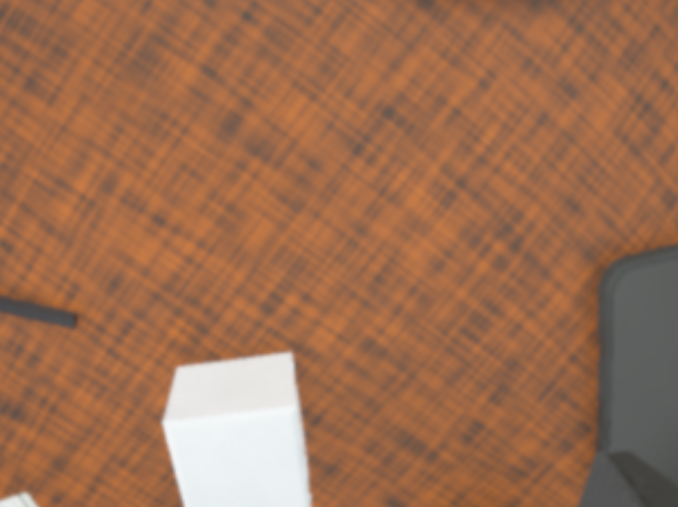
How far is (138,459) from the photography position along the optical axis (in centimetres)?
20.4

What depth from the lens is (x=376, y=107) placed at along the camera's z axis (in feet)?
0.587

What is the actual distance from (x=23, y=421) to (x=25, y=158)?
86 mm

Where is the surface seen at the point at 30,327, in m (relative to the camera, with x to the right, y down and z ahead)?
(-0.092, 0.023, 0.187)

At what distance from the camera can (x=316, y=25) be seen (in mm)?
171

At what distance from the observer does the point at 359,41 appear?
17.3cm

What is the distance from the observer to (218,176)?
18.0 cm

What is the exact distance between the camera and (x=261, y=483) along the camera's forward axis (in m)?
0.171

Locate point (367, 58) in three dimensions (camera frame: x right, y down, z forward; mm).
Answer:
(8, -51, 175)

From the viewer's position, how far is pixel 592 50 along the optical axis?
0.591 feet

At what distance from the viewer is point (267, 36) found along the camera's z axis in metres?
0.170
